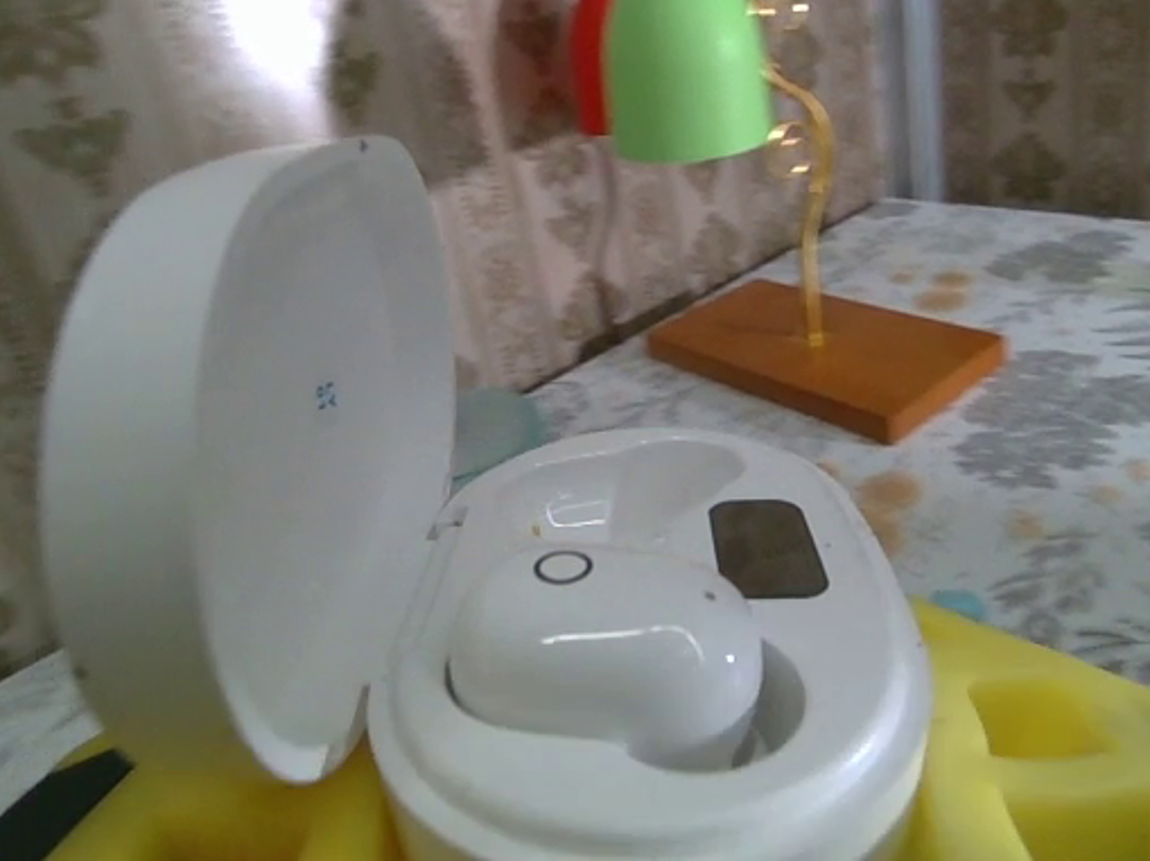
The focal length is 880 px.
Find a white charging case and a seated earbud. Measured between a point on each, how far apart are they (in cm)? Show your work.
White charging case: at (288, 500), depth ≈ 6.9 cm
Seated earbud: at (611, 645), depth ≈ 5.6 cm
Offset in the image plane ≈ 2.7 cm
Depth offset = 6.9 - 5.6 = 1.3 cm
Straight-line distance = sqrt(offset in the image plane^2 + depth offset^2) = sqrt(2.7^2 + 1.3^2) = 3.0 cm
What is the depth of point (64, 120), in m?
0.416
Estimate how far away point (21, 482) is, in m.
0.429
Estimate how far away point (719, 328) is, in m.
0.621
